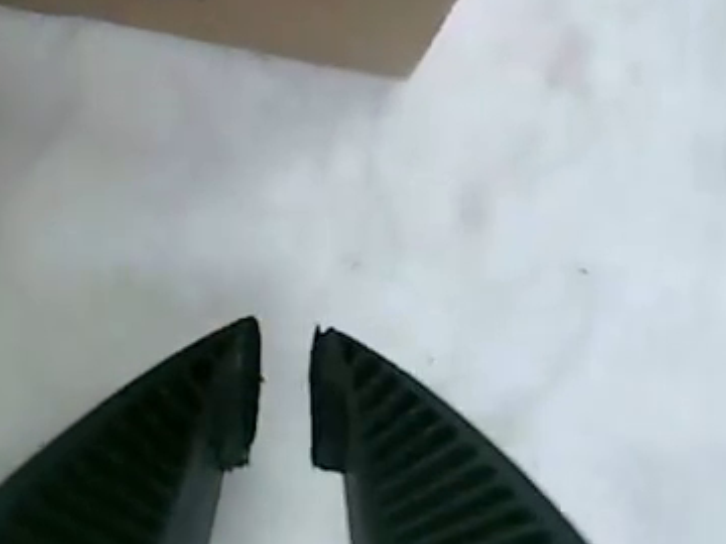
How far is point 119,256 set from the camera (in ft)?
0.522

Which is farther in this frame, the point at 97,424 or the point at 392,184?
the point at 392,184

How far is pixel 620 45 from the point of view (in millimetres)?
171

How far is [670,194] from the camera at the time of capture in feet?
0.550

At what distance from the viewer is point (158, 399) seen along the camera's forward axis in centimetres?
11.9

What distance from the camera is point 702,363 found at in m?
0.164

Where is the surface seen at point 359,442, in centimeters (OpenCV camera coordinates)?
(0.0, 2.1, 11.3)

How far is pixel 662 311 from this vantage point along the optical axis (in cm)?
16.4

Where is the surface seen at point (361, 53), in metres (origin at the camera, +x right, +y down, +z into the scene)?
(0.000, -0.037, 0.153)

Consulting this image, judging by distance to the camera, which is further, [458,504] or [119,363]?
[119,363]

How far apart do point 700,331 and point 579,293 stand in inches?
0.87

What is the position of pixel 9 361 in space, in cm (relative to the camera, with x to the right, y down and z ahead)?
(-6.1, 1.5, 15.5)

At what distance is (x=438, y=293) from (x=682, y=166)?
0.051 m

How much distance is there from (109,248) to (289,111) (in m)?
0.041

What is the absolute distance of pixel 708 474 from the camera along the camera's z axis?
0.161 m

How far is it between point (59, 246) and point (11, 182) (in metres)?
0.015

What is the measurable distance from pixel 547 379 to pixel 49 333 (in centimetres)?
8.7

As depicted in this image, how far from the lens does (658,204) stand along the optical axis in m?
0.167

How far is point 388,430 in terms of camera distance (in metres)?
0.115

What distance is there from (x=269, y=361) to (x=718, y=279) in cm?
8.1
